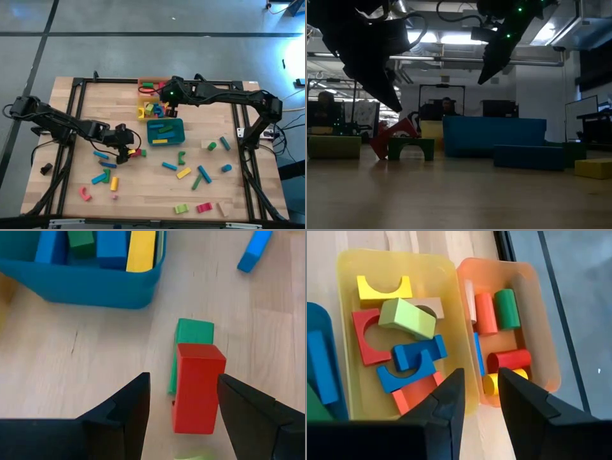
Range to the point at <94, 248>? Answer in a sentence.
I'd estimate 207 millimeters.
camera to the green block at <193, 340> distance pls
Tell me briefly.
161 millimeters from the camera.
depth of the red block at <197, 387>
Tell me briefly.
Close to 135 millimeters.
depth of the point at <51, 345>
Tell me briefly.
Roughly 188 millimeters from the viewpoint.
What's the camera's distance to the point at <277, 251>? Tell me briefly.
About 227 millimeters.
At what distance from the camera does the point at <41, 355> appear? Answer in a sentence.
I'd say 185 millimeters.
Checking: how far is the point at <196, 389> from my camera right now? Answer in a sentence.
Its depth is about 135 millimeters.
